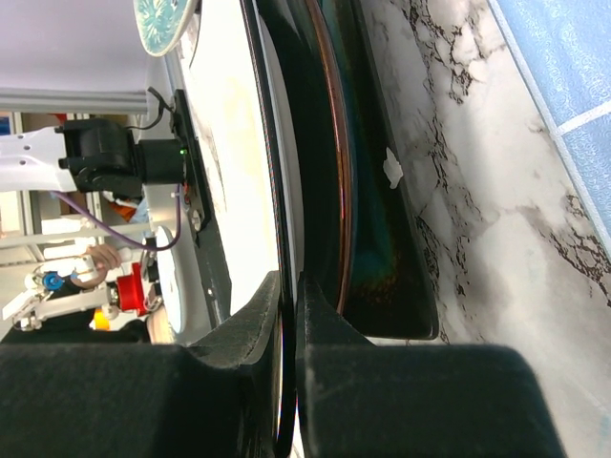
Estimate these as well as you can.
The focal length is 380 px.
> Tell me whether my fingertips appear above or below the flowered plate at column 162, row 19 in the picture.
In the picture, the fingertips are below the flowered plate at column 162, row 19.
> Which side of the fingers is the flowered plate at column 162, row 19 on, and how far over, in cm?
For the flowered plate at column 162, row 19: 14.0cm left.
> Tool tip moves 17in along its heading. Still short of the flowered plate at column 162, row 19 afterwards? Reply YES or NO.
NO
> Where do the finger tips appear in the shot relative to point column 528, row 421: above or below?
In the shot, the finger tips are above point column 528, row 421.
